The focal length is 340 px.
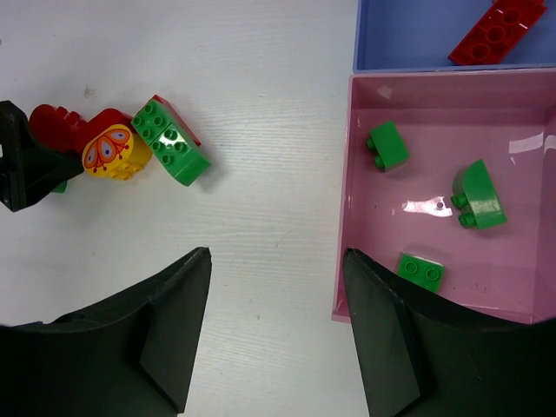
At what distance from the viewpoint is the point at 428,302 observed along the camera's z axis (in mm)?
84

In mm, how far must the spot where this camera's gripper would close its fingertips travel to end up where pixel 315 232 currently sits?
159

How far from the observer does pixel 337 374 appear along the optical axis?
29.3 cm

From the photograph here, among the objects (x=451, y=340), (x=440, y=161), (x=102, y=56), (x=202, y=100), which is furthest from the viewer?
(x=102, y=56)

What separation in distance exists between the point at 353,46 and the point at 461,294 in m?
0.228

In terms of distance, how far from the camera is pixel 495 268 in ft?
0.862

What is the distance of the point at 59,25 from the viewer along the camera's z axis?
39.1cm

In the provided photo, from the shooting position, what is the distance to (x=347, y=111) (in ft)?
0.750

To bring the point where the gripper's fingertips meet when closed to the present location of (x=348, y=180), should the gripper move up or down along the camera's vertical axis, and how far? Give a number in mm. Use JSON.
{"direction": "up", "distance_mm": 40}

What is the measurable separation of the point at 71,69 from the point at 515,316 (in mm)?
493

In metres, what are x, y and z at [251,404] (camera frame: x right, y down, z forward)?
(-0.022, 0.182, 0.313)

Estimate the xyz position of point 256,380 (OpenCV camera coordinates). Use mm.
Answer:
(-17, 159, 312)

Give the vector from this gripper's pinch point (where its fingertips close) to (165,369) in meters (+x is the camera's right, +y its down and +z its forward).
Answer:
(-0.030, 0.024, -0.056)

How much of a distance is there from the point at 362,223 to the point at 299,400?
0.544 ft

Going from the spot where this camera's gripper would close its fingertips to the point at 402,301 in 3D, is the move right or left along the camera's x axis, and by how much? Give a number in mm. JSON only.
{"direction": "right", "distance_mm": 32}

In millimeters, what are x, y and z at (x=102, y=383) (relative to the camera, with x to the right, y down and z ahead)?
(-32, 32, 62)

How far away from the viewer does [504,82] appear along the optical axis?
218 millimetres

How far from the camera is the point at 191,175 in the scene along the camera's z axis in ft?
1.011

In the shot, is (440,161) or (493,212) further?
(440,161)

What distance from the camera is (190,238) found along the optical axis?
33.6 cm

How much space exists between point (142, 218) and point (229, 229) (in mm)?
98

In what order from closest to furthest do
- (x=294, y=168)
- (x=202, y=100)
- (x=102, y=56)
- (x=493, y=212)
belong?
1. (x=493, y=212)
2. (x=294, y=168)
3. (x=202, y=100)
4. (x=102, y=56)

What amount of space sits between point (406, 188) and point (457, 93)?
0.081 meters

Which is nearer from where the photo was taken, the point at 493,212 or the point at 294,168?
the point at 493,212

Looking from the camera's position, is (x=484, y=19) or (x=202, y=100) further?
(x=202, y=100)

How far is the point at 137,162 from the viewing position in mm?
338

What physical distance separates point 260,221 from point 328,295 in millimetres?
90
